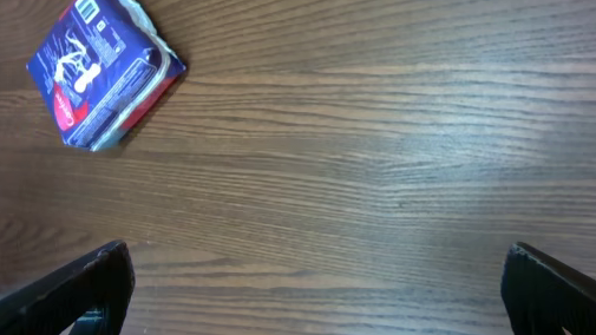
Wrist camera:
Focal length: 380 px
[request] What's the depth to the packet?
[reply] 34.3 centimetres
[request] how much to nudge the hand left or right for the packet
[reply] left 19.2 centimetres
